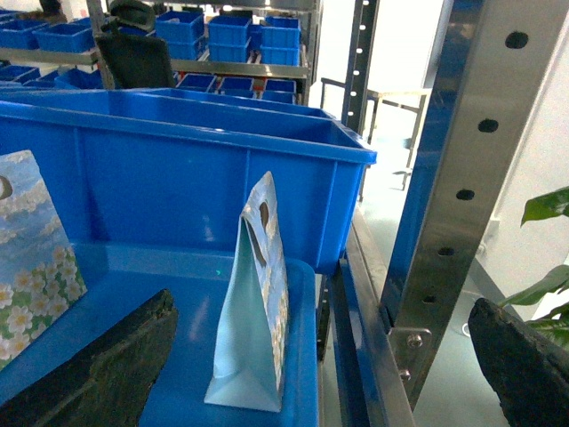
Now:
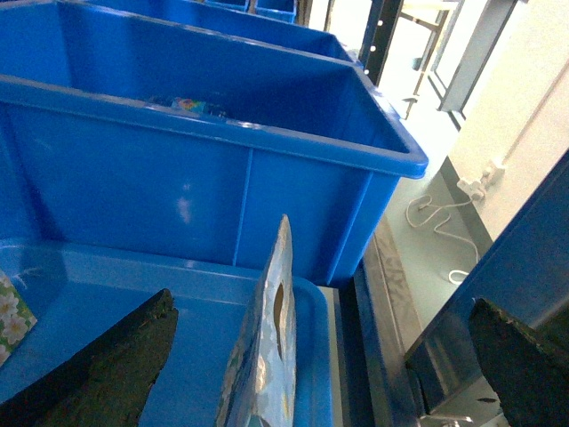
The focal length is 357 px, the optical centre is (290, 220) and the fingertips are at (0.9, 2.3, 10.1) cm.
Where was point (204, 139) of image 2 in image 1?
[212, 143]
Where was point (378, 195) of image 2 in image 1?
[345, 181]
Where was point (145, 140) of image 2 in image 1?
[170, 150]
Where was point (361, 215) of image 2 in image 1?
[335, 200]
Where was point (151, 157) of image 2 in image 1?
[175, 163]
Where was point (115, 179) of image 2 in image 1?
[149, 183]
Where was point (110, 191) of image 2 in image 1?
[146, 194]
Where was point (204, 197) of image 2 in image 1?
[216, 194]
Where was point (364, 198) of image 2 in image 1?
[334, 183]
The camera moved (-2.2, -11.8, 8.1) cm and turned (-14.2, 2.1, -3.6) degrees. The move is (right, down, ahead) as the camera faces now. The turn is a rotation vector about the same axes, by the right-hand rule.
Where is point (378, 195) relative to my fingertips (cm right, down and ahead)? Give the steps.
Match in image 1: (345, 181)
Lens distortion: small
Corrected for the turn = (345, 181) rotated by (14.2, -2.1, 3.6) degrees = (340, 91)
Disparity in y = 91 - 195 = -104 px
Pixels from centre = 91 - 220 = -129 px
Depth = (focal length * move down - pixels from centre * move ahead) / disparity = (357 * (-11.8) - (-129) * 8.1) / (-104) = (-4212.6 - (-1044.9)) / (-104) = -3167.7 / (-104) = 30.5 cm
Right of the camera = (x - centre x) * depth / focal length = (378 - 290) * 30.5 / 357 = 7.5 cm
Down from the camera = (y - centre y) * depth / focal length = (195 - 220) * 30.5 / 357 = -2.1 cm
From the fingertips = (right, down, depth) - fingertips = (7.5, -2.1, 30.5) - (0.9, 2.3, 10.1) = (6.6, -4.4, 20.4) cm
Between the fingers? no
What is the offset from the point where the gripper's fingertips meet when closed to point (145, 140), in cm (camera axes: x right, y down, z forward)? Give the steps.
Match in image 1: (170, 150)
Lens distortion: small
Corrected for the turn = (170, 150) rotated by (14.2, -2.1, 3.6) degrees = (152, 41)
Disparity in y = 41 - 140 = -99 px
Pixels from centre = 41 - 220 = -179 px
Depth = (focal length * move down - pixels from centre * move ahead) / disparity = (357 * (-11.8) - (-179) * 8.1) / (-99) = (-4212.6 - (-1449.9)) / (-99) = -2762.7 / (-99) = 27.9 cm
Right of the camera = (x - centre x) * depth / focal length = (145 - 290) * 27.9 / 357 = -11.3 cm
Down from the camera = (y - centre y) * depth / focal length = (140 - 220) * 27.9 / 357 = -6.3 cm
From the fingertips = (right, down, depth) - fingertips = (-11.3, -6.3, 27.9) - (0.9, 2.3, 10.1) = (-12.2, -8.6, 17.8) cm
Between the fingers? no
